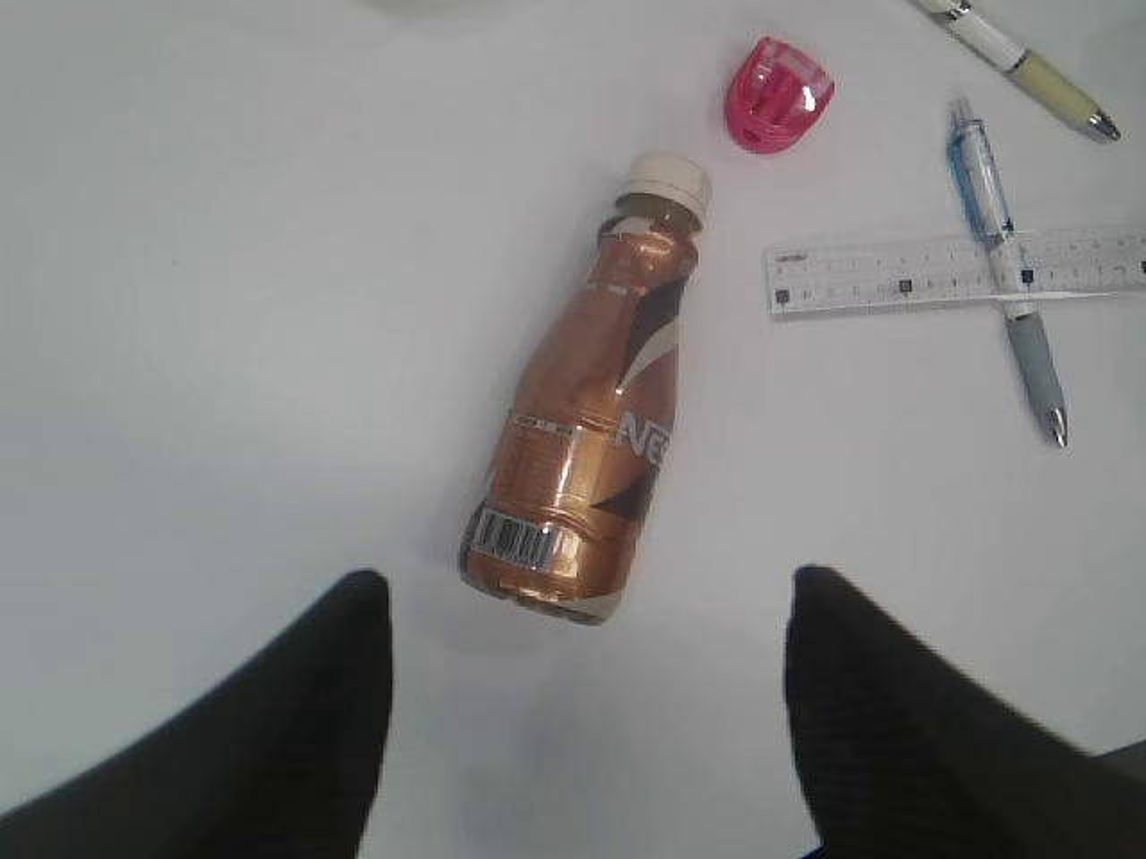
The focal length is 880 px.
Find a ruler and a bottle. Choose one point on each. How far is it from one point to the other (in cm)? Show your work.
Ruler: pixel (1071, 263), depth ≈ 36.0 cm
Bottle: pixel (555, 528), depth ≈ 27.7 cm
Gap in the image plane ≈ 22.8 cm
Depth gap = 36.0 - 27.7 = 8.3 cm
Total distance = sqrt(gap in the image plane^2 + depth gap^2) = sqrt(22.8^2 + 8.3^2) = 24.3 cm
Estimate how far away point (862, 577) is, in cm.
34.8
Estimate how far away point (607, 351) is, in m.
0.29
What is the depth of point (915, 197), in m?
0.36
